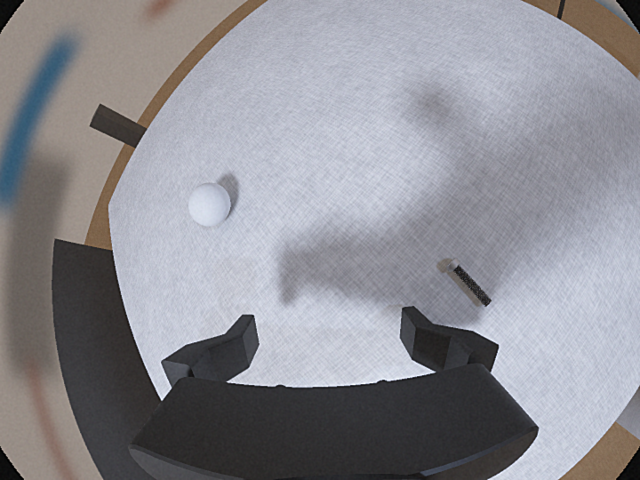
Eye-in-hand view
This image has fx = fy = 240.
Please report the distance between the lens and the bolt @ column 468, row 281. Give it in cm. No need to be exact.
12 centimetres.
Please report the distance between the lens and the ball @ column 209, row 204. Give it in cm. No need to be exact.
18 centimetres.
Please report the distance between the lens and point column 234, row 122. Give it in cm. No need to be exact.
24 centimetres.
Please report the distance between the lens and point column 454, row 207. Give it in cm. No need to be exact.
14 centimetres.
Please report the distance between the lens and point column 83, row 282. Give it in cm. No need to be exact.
35 centimetres.
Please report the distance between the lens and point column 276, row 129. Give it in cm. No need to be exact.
21 centimetres.
